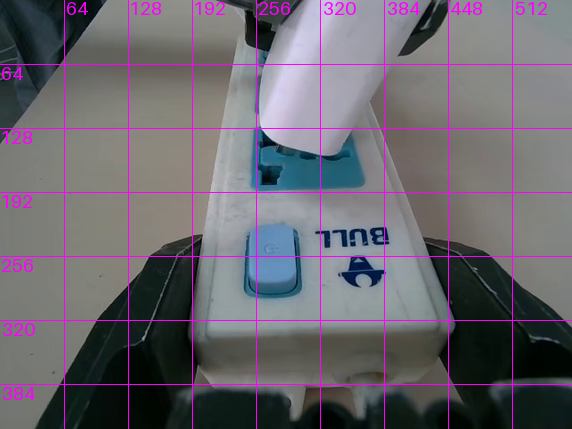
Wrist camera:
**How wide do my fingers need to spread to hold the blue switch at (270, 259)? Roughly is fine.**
1 cm

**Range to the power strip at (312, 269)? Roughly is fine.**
8 cm

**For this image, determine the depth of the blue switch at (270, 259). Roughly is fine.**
8 cm

